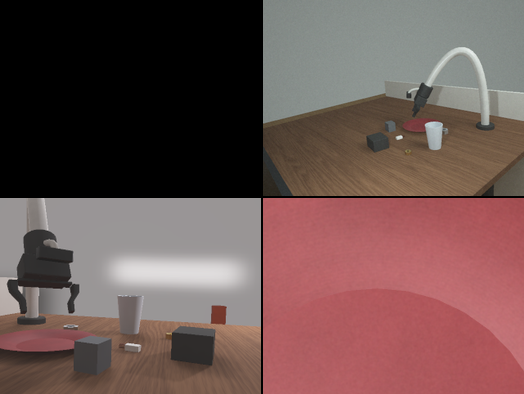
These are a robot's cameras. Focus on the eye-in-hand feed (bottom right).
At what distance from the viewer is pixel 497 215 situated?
16.4cm

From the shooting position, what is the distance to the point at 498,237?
166mm

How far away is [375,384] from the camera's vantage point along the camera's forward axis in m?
0.18

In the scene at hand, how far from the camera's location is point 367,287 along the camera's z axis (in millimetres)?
176

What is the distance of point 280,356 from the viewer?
177 millimetres

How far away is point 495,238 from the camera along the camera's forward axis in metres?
0.17
